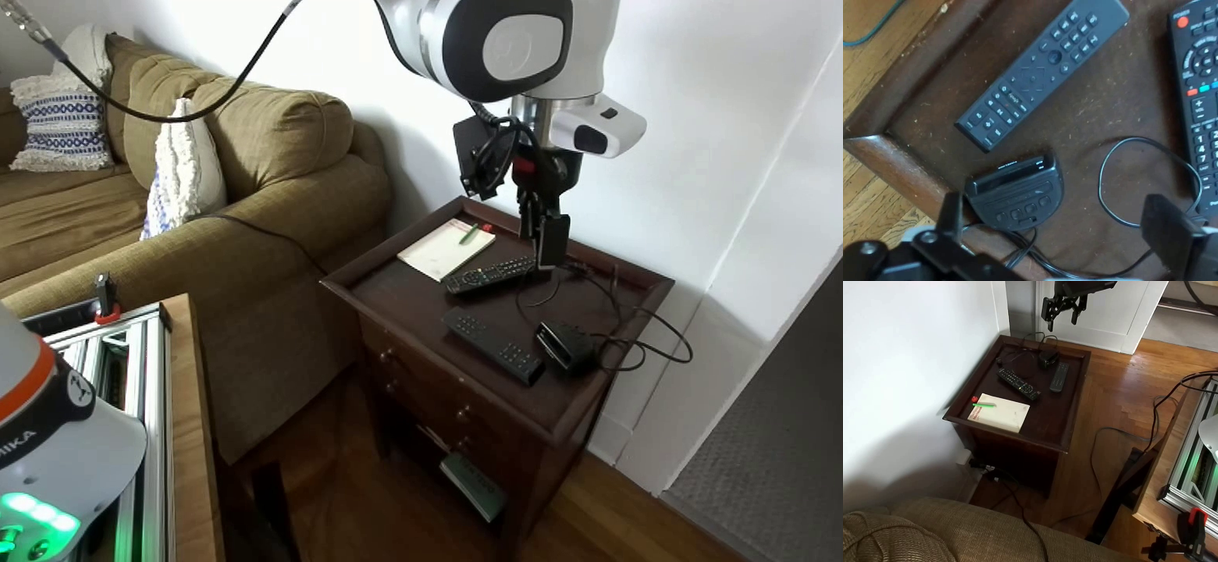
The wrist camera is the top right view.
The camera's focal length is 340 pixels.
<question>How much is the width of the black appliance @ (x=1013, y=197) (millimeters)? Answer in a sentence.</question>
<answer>The physical width of the black appliance @ (x=1013, y=197) comes out to 92 mm.</answer>
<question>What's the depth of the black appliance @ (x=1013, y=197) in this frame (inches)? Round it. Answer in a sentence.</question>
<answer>The black appliance @ (x=1013, y=197) appears at a camera distance of 13 in.</answer>
